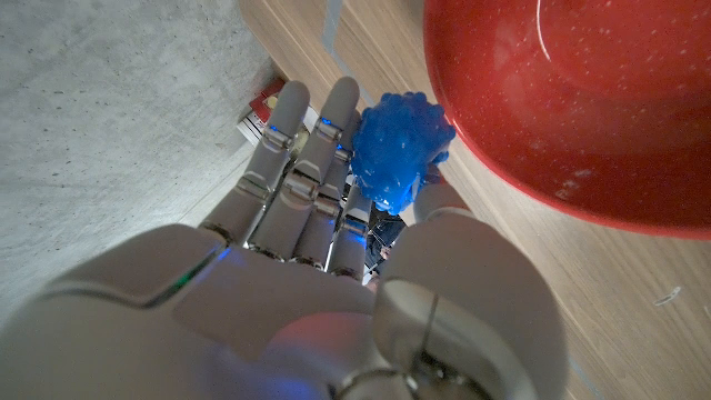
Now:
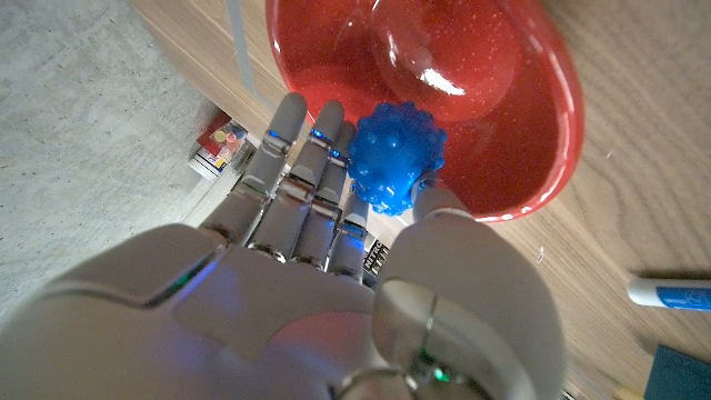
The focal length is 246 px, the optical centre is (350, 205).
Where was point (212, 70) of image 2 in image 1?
[289, 24]
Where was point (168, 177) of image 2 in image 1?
[216, 135]
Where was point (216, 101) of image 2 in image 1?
[280, 62]
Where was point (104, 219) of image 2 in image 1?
[156, 163]
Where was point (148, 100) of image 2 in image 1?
[215, 52]
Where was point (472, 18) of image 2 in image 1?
out of view
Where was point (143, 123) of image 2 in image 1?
[206, 75]
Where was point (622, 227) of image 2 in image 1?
out of view
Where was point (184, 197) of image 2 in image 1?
[226, 158]
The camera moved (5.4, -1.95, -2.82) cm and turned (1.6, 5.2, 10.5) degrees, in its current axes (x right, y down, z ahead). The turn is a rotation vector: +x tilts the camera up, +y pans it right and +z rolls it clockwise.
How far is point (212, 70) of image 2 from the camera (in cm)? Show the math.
In image 1: (289, 24)
Lens distortion: small, but non-square pixels can throw off triangulation
Estimated depth: about 40.8 cm
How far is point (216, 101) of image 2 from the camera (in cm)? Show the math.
In image 1: (280, 62)
Lens distortion: small, but non-square pixels can throw off triangulation
Estimated depth: about 55.6 cm
